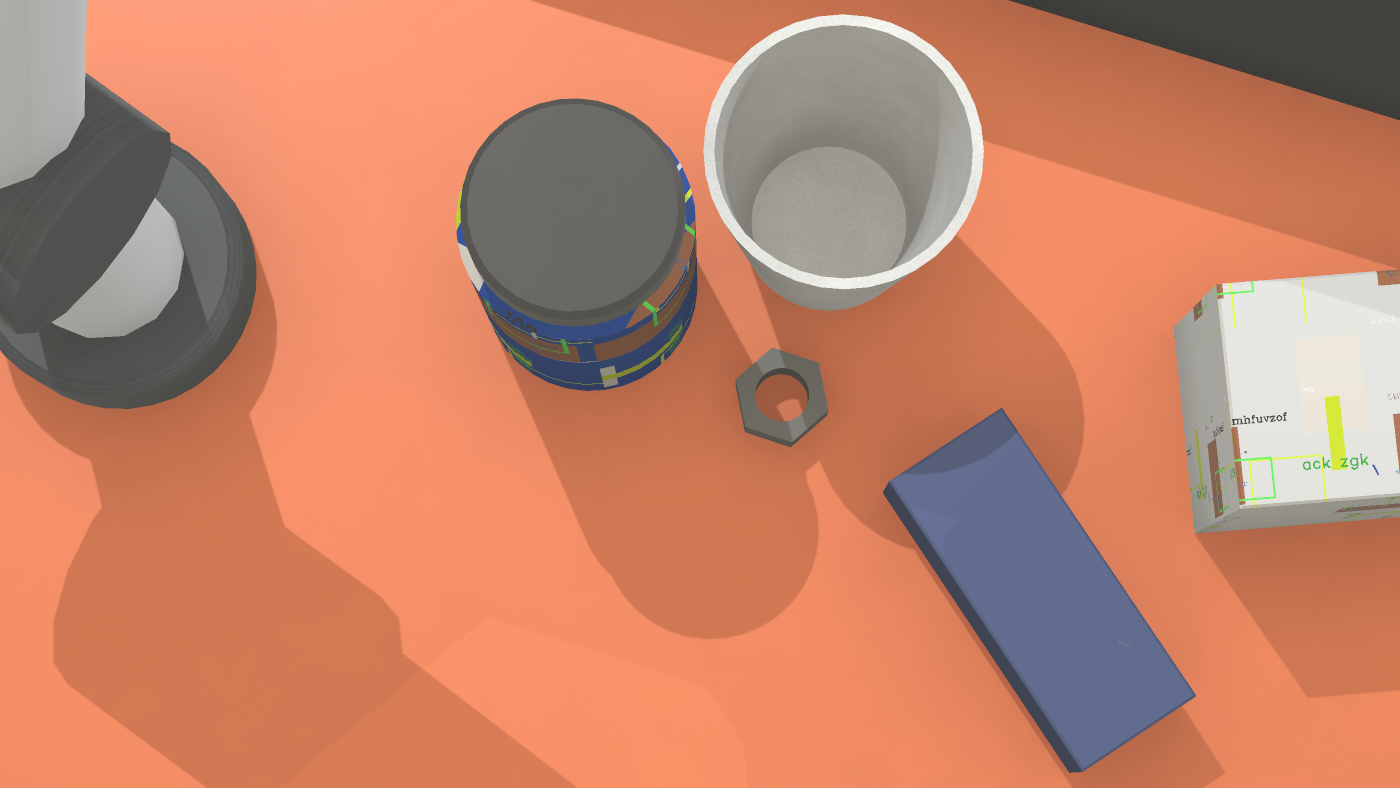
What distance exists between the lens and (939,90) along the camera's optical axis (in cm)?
83.3

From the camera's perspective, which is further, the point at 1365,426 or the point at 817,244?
the point at 817,244

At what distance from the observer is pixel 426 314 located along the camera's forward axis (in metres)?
0.920

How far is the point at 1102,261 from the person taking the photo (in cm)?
92.2

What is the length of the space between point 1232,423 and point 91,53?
0.371m

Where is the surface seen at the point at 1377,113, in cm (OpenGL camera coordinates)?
(21.1, 8.7, -92.7)

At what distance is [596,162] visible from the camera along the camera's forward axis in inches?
31.33

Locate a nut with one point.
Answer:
(791, 368)

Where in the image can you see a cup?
(842, 157)

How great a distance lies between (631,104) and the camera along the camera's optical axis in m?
0.929

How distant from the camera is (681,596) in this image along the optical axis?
90.8 centimetres

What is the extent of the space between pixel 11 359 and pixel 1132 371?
33.9cm

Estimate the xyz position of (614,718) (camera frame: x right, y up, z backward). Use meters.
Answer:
(-0.026, -0.098, -0.903)

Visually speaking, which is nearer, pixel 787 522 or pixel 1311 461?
pixel 1311 461

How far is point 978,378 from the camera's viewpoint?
36.10 inches

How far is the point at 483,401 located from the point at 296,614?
0.283ft

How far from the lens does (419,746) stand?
35.53 inches

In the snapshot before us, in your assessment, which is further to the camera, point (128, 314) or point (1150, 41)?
point (1150, 41)
